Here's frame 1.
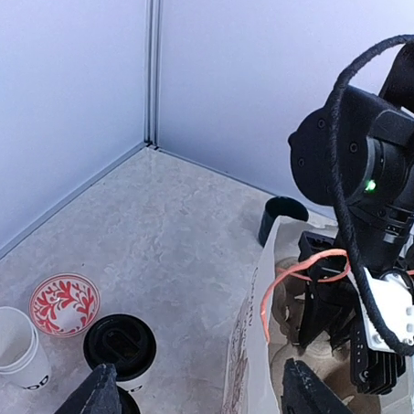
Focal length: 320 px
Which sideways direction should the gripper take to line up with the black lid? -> Left.
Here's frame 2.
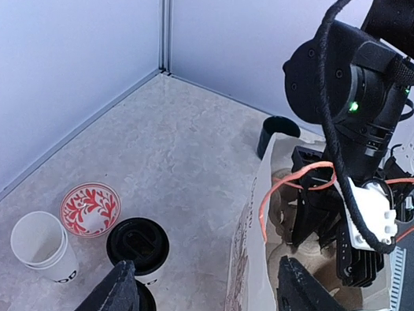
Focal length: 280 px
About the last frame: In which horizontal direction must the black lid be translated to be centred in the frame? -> Right.
